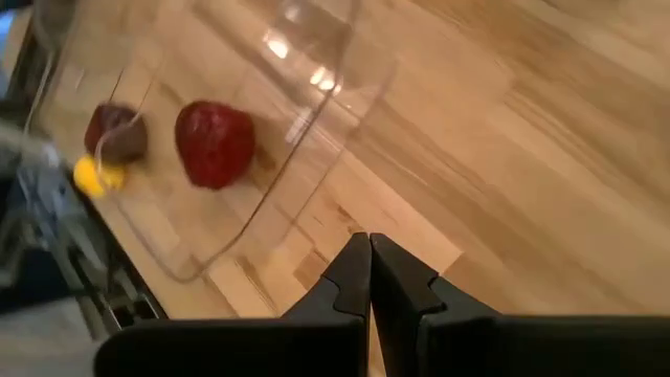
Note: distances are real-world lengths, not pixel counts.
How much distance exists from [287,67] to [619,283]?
1.068 feet

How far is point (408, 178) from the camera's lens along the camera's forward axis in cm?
28.8

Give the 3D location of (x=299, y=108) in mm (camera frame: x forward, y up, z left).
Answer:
(336, 81, 41)

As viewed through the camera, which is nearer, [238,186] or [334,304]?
[334,304]

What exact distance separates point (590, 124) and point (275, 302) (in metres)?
0.313

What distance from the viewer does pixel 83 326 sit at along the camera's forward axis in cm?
211.1

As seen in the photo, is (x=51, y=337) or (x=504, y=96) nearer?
(x=504, y=96)

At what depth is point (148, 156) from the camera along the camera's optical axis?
446 mm

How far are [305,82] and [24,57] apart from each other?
22.12 inches

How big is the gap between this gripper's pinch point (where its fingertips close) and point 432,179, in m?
0.183

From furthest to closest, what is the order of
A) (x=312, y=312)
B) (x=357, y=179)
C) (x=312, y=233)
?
(x=312, y=233) > (x=357, y=179) > (x=312, y=312)

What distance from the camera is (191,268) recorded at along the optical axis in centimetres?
41.1

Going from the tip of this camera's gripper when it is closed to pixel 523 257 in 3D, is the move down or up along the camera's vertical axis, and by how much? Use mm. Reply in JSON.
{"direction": "down", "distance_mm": 30}

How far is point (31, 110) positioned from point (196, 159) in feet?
1.624

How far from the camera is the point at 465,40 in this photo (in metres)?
0.266

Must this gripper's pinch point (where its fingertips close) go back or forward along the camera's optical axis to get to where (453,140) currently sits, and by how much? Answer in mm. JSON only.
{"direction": "forward", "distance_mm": 162}

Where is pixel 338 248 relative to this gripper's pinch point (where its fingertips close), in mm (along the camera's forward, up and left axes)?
(210, -36, 13)

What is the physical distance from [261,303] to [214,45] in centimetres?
29.5

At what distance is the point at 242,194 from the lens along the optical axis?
0.372 meters

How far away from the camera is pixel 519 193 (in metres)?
0.250

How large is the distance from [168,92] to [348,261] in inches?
16.97

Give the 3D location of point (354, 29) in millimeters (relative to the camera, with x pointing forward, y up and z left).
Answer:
(309, 146, -11)

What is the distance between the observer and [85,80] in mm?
512

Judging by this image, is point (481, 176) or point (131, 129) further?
point (131, 129)

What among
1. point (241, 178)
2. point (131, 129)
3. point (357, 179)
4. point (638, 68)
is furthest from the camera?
point (131, 129)

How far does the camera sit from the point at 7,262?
1571 millimetres

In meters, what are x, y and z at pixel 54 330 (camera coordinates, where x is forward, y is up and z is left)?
(2.008, -0.833, 1.713)
